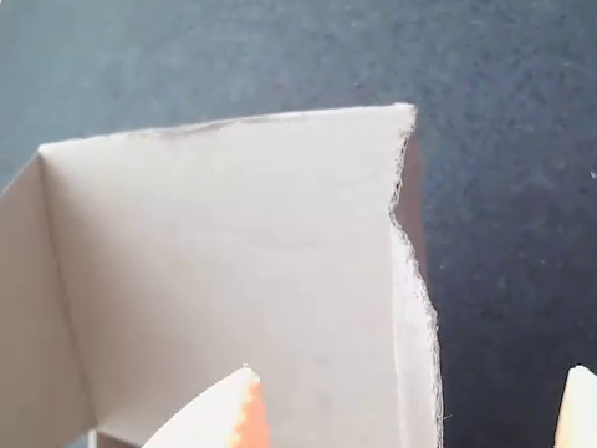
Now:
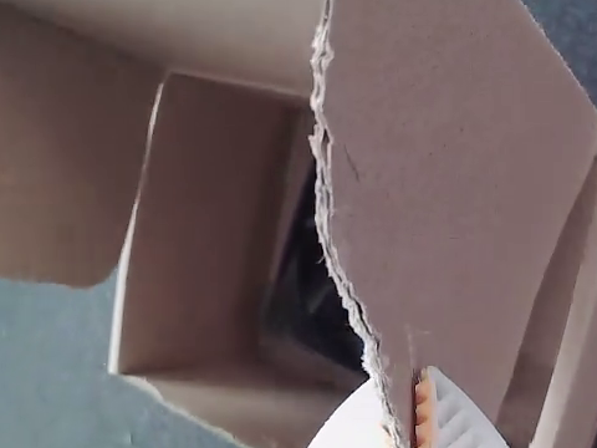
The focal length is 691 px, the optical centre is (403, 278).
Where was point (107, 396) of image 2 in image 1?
out of view
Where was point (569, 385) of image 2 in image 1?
out of view
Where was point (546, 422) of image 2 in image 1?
out of view
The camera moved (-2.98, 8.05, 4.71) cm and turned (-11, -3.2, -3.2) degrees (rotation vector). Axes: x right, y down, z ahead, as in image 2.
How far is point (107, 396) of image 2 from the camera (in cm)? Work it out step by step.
Same point in image 1: out of view, so can't triangulate
Depth by eye: about 39.1 cm
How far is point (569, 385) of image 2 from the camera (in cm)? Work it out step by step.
Same point in image 1: out of view, so can't triangulate
Depth by eye: about 16.8 cm
